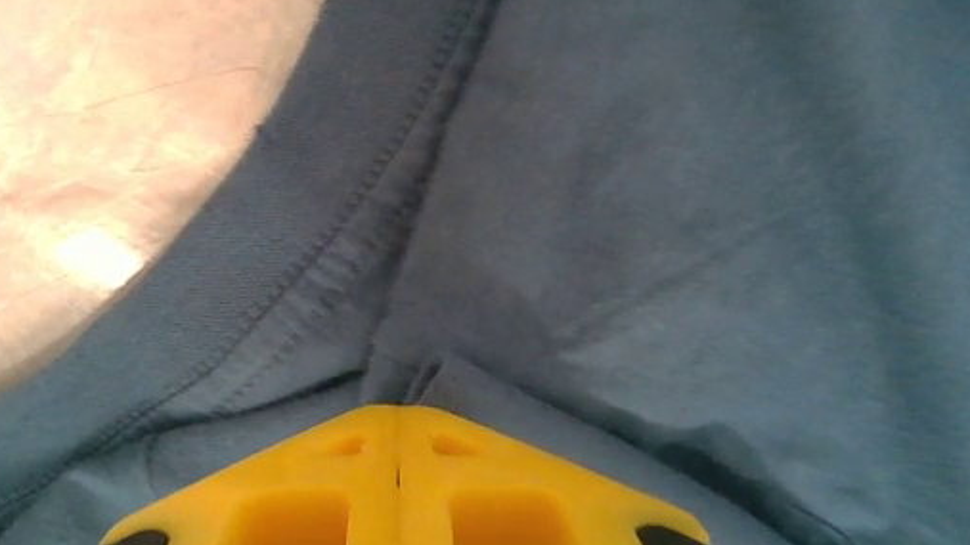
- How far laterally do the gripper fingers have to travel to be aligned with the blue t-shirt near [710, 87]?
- 1.7 in to the right
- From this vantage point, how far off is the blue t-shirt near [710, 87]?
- about 4.1 in
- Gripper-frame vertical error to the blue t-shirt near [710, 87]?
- 1.4 in up
